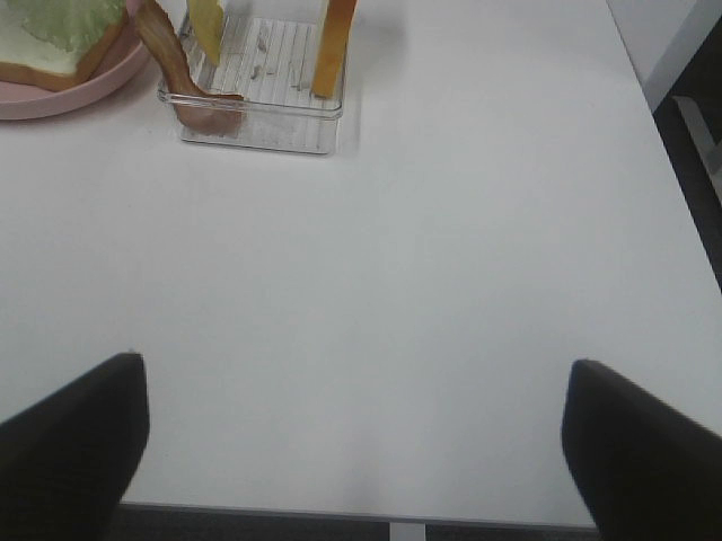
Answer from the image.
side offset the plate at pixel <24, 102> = Left by 24 cm.
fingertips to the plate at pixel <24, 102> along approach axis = 32 cm.
